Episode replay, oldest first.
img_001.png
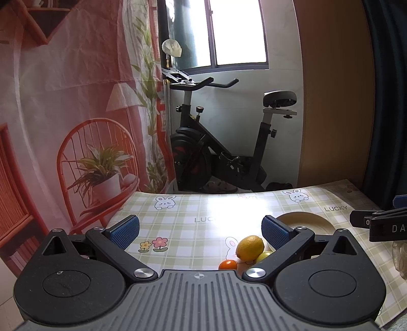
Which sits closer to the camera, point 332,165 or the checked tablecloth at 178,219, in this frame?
The checked tablecloth at 178,219
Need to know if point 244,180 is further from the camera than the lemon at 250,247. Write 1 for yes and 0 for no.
1
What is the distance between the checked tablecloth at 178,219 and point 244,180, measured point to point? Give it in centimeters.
81.3 cm
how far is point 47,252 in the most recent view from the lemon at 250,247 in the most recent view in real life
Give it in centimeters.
37.3 cm
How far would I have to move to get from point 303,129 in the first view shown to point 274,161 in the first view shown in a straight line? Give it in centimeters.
80.0 cm
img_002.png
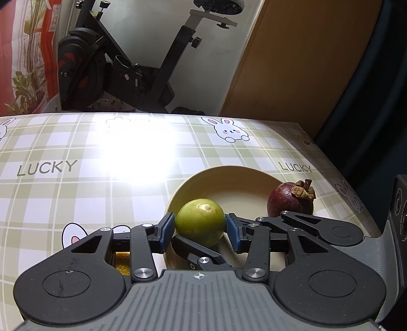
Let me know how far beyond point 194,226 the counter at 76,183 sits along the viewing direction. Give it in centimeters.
4.5 cm
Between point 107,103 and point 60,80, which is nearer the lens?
Point 60,80
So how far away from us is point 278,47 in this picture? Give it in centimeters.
38.6 cm
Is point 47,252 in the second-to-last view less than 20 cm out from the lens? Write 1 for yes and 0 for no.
1
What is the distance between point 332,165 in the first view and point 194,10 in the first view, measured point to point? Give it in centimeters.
176.8 cm
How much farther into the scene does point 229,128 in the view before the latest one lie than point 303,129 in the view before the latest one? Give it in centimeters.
83.3 cm
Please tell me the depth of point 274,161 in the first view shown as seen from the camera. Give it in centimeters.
144.7 cm
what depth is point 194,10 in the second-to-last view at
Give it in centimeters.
133.9 cm
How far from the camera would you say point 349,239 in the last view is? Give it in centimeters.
10.8 cm
